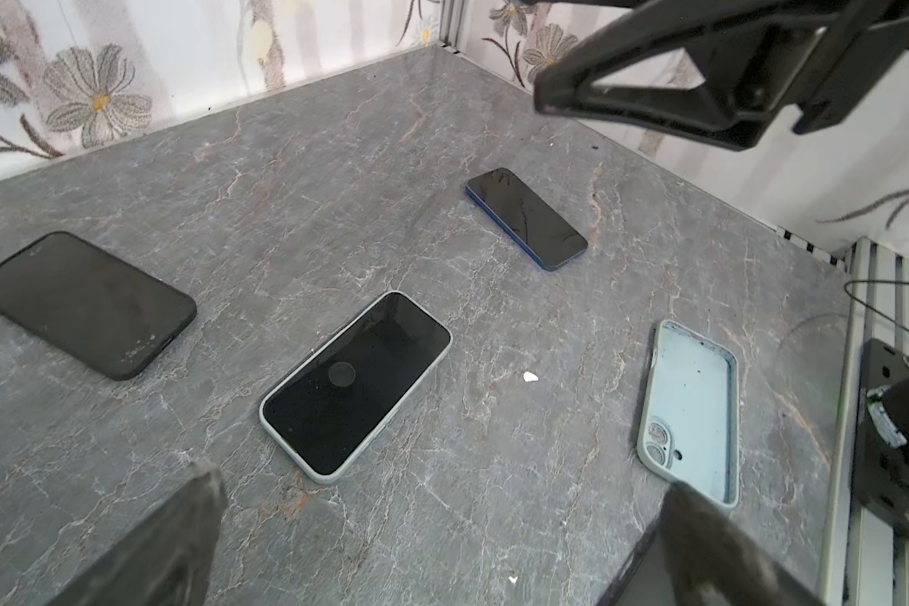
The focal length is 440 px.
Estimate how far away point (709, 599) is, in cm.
7.5
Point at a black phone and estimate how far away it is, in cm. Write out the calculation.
Position in the image: (65, 290)
Edge pixels: (56, 346), (110, 254)
Size in the image = √((110 − 56)² + (346 − 254)²) = 107 px
Real size ≈ 8.0 cm
Depth = focal length × real size / size in the image = 440 × 8.0 / 107 = 32.9 cm
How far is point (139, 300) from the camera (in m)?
0.347
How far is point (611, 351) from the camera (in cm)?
40.3
